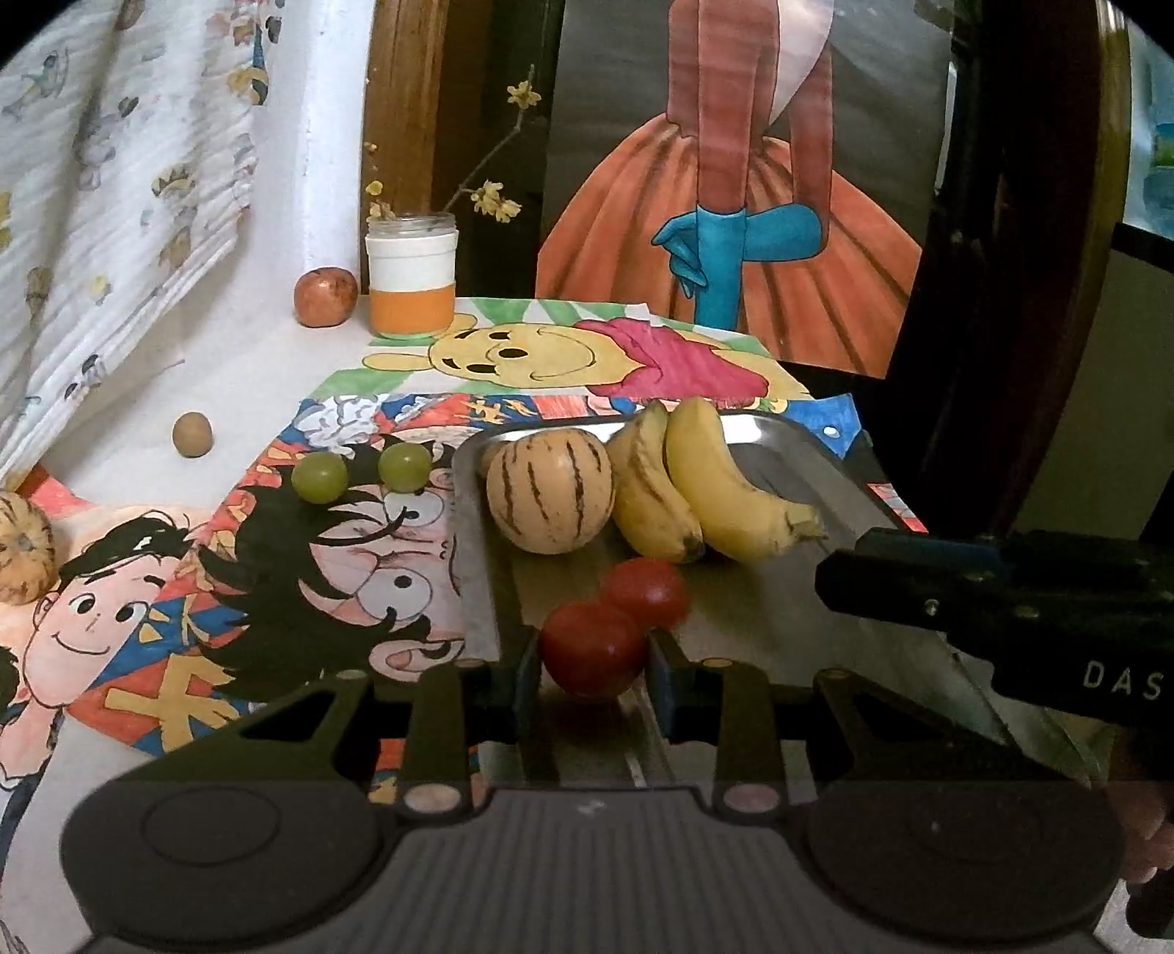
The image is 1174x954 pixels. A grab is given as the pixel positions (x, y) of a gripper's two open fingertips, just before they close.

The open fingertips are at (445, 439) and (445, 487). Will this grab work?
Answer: No

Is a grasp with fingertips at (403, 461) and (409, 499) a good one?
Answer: Yes

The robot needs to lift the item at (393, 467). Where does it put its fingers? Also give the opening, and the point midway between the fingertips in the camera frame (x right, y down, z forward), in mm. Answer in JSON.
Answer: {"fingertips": [[363, 484], [448, 470]], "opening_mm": 42, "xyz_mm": [-89, -15, 252]}

